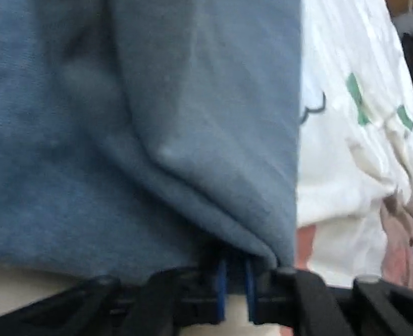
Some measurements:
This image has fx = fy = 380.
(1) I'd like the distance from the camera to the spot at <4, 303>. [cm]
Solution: 9.8 cm
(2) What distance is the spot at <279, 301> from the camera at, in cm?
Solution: 9.6 cm
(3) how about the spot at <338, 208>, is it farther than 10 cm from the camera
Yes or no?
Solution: yes
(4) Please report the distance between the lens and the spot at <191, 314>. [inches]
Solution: 3.7 in
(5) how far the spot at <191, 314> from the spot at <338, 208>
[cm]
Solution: 17.8 cm
